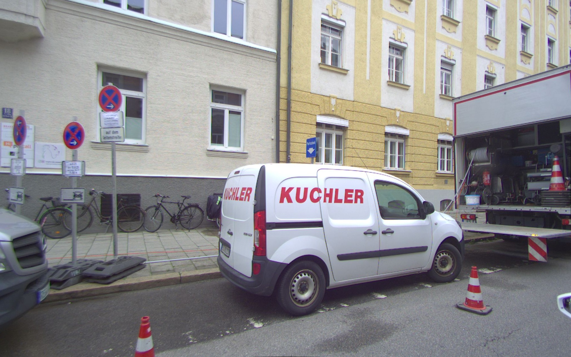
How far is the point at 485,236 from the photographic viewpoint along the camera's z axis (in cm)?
889

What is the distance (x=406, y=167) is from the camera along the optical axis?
1363 cm

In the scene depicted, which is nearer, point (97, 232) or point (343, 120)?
point (97, 232)

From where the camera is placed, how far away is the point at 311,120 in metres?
11.1

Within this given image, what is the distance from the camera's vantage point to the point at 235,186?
370 cm

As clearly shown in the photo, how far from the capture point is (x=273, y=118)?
10.3 metres

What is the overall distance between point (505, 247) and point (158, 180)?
9.36 metres

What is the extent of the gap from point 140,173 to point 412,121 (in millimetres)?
11675

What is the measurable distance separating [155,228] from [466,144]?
8.96 m

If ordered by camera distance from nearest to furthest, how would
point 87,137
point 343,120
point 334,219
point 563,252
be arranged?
1. point 334,219
2. point 563,252
3. point 87,137
4. point 343,120

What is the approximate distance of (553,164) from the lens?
6208 millimetres

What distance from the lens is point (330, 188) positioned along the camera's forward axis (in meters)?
3.80

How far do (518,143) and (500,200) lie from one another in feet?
6.61

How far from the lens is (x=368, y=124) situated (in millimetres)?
12426

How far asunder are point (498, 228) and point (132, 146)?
883 centimetres

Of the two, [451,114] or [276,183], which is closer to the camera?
[276,183]

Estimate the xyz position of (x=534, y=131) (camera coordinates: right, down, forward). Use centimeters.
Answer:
(675, -131, 802)

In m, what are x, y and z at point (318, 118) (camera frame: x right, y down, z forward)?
(1.17, -2.28, 11.16)

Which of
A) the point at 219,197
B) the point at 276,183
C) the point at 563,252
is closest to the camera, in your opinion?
the point at 276,183

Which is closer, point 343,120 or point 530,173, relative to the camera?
point 530,173

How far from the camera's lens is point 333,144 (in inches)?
488

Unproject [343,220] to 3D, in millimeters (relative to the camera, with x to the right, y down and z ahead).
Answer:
(711, 485, 3742)

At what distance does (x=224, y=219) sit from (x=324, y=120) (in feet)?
26.7
